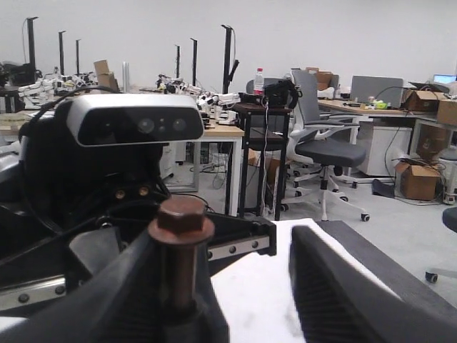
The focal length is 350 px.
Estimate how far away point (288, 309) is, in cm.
50.1
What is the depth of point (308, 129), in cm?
265.7
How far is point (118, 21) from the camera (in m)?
4.40
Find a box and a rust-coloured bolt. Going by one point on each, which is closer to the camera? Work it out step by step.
Box: pixel (418, 180), depth ≈ 318.2 cm
Rust-coloured bolt: pixel (180, 226), depth ≈ 9.8 cm
Depths: 9.8 < 318.2
Closer to the camera: rust-coloured bolt
